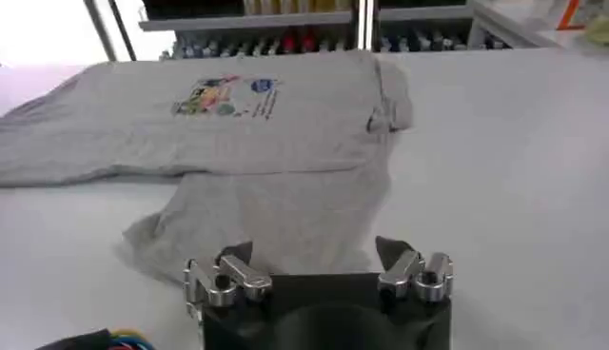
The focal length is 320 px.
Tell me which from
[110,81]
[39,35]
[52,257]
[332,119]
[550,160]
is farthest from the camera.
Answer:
[39,35]

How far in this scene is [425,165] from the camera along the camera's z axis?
31.8 cm

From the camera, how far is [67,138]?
404 mm

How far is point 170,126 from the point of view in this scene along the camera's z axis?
16.22 inches

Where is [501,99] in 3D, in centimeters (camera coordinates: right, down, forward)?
(26.2, -11.0, 42.2)

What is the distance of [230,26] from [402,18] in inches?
26.36

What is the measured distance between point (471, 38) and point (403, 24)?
397 millimetres

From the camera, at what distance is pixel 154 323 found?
0.208 metres

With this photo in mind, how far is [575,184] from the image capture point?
285 millimetres

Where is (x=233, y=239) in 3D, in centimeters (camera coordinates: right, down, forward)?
(-6.2, 4.8, 26.0)

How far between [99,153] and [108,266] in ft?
0.589

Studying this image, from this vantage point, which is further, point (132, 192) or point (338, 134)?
point (338, 134)

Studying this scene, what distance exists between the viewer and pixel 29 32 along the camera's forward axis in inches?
80.66

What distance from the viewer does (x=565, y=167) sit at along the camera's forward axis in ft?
0.998

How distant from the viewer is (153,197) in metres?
0.309

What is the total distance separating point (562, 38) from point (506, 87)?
308 millimetres

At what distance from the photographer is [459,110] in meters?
0.403

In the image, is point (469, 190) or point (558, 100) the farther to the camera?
point (558, 100)

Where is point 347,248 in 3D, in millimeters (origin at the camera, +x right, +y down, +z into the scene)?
(31, 53, 249)

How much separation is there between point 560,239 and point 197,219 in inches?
11.65

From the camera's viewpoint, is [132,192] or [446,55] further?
[446,55]

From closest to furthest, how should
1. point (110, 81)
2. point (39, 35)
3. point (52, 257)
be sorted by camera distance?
point (52, 257) < point (110, 81) < point (39, 35)

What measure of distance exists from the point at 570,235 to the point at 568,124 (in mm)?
192
